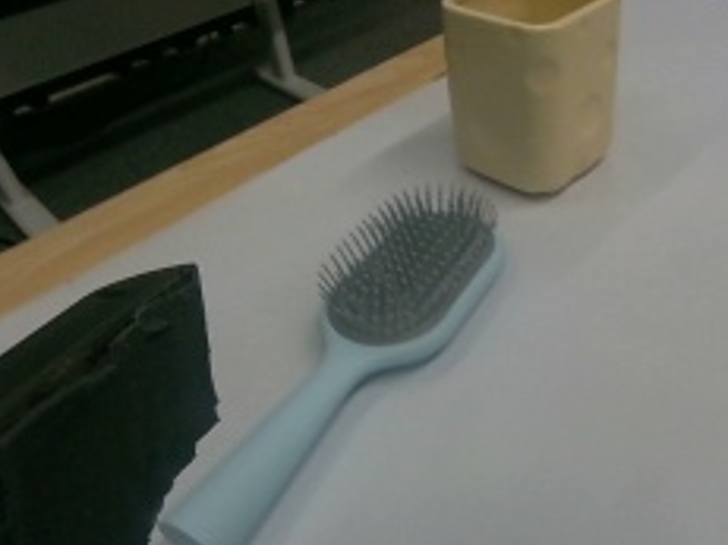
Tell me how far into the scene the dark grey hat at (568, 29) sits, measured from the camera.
not in frame
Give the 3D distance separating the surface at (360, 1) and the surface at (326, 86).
62.7 cm
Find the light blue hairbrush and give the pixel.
(376, 322)
